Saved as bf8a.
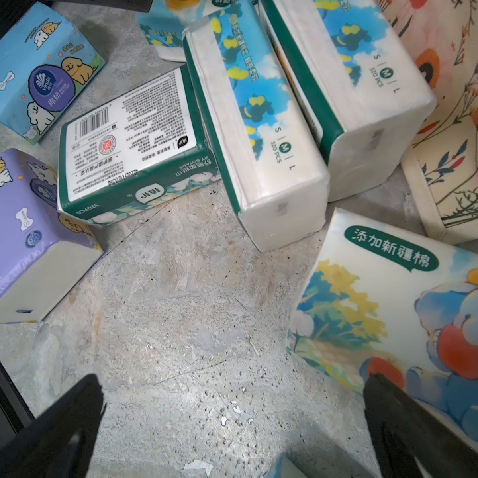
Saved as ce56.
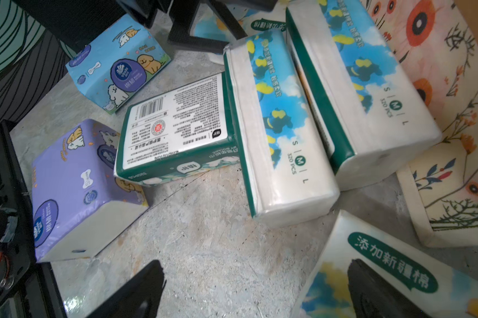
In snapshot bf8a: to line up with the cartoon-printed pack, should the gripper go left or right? Left
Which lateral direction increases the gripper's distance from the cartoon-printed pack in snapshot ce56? Right
